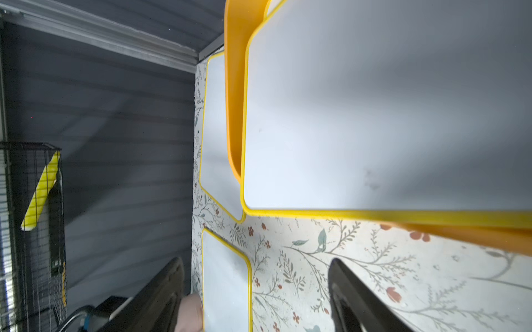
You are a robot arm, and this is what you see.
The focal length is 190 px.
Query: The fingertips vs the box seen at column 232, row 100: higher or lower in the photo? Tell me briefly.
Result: In the photo, the fingertips appear lower than the box seen at column 232, row 100.
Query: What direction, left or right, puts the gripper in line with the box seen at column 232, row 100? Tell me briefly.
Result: Left.
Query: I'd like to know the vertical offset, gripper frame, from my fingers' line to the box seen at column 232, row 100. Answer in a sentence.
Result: You need 0.049 m up.
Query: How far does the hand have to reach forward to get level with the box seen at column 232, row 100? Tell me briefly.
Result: 0.181 m ahead.
